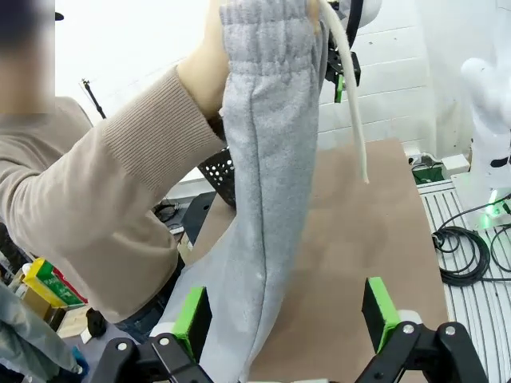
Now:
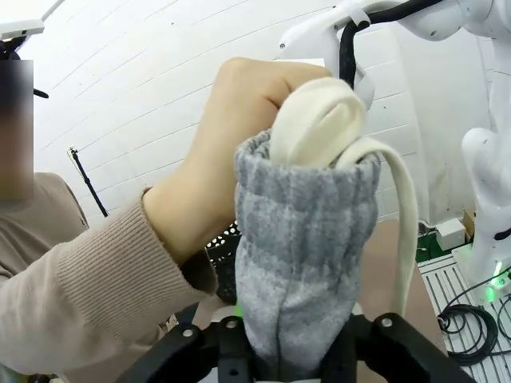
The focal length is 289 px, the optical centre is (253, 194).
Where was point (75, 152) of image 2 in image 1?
[87, 82]
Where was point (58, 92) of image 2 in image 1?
[67, 28]
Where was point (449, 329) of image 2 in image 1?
[443, 247]
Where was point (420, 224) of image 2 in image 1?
[427, 157]
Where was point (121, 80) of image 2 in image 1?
[131, 11]
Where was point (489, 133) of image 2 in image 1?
[487, 64]
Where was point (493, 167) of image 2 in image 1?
[488, 94]
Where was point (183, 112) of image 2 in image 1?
[193, 38]
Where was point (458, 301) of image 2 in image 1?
[454, 222]
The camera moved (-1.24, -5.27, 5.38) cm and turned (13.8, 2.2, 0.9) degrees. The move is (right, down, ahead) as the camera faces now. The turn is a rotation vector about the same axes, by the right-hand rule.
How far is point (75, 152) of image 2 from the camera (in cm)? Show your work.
Same point in image 1: (87, 82)
Lens distortion: too large to triangulate
Depth by eye ~ 162.6 cm
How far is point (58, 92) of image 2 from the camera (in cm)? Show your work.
Same point in image 1: (67, 28)
Lens distortion: too large to triangulate
Depth by eye ~ 179.2 cm
